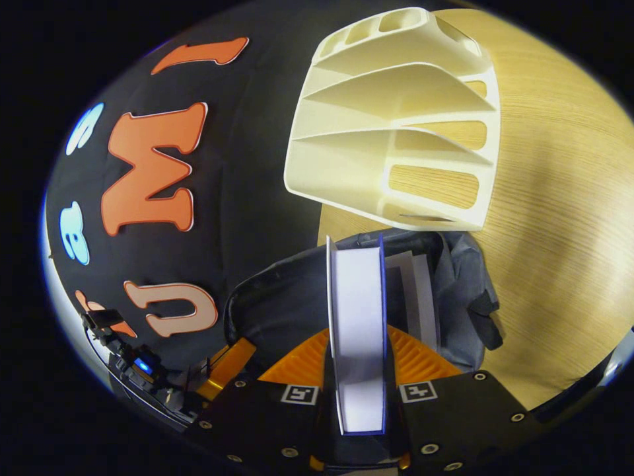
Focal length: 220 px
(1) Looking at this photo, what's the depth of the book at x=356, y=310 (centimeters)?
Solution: 11.3 cm
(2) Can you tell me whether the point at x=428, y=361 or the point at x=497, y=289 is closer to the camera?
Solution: the point at x=428, y=361
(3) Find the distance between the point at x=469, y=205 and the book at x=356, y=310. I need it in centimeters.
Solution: 22.3 cm
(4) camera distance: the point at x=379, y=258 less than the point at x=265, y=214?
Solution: yep
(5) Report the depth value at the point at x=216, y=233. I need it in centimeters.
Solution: 57.5 cm
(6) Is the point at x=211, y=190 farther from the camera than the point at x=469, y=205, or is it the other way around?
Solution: the point at x=211, y=190
